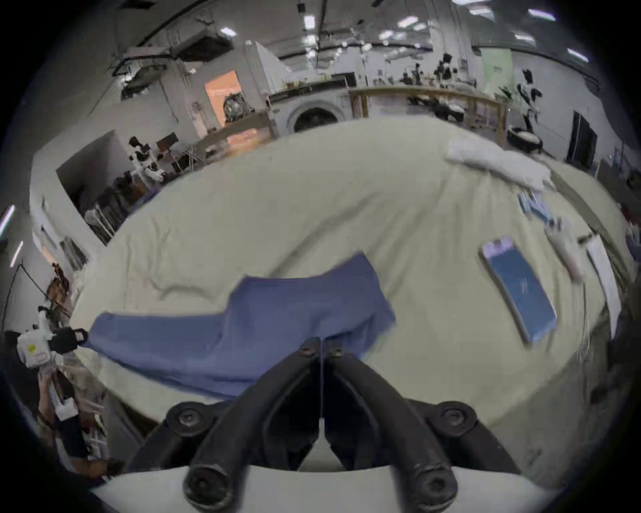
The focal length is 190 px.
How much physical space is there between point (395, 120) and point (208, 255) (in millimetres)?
990

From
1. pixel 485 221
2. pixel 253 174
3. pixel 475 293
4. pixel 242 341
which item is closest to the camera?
pixel 242 341

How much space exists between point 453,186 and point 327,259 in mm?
303

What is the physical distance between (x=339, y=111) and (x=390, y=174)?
1.226 m

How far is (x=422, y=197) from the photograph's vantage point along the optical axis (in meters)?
0.308

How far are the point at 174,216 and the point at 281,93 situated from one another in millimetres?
1198

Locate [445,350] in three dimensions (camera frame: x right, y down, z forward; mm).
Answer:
(131, 98, 155)

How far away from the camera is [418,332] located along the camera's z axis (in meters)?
0.177

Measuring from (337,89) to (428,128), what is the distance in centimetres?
87.6

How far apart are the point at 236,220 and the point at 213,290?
0.179 meters

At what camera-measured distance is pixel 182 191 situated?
72.3cm

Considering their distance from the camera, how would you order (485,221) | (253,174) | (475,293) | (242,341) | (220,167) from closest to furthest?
(242,341) < (475,293) < (485,221) < (253,174) < (220,167)

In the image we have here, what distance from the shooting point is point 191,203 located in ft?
1.840

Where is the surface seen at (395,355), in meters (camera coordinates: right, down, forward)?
(0.077, 0.101, 0.170)

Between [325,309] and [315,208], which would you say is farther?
[315,208]

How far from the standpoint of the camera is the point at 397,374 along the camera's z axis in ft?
0.514

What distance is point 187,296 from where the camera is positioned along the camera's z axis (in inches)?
11.29

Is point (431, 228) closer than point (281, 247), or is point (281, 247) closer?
point (431, 228)

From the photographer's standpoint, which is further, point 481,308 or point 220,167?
point 220,167

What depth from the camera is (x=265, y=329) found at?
6.39 inches

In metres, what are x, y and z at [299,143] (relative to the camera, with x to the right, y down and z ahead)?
(-0.083, -0.458, 0.681)

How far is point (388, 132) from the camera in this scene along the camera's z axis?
0.597 metres

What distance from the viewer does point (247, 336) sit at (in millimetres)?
159
